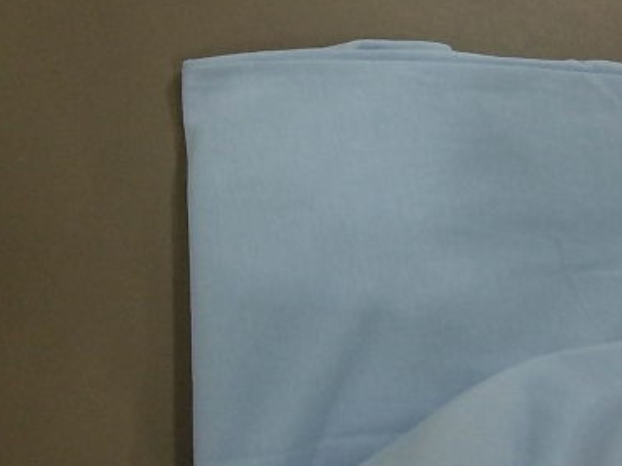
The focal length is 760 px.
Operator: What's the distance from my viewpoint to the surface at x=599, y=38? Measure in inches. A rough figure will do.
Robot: 13 inches
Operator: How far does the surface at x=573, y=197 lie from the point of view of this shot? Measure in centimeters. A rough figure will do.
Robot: 30 centimeters
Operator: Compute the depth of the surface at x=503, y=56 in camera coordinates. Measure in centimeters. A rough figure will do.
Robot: 31 centimeters
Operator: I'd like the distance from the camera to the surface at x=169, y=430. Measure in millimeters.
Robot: 269 millimeters
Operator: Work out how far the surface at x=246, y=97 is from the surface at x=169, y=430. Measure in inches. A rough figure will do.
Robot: 5 inches
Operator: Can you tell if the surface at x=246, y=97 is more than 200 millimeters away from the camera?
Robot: Yes
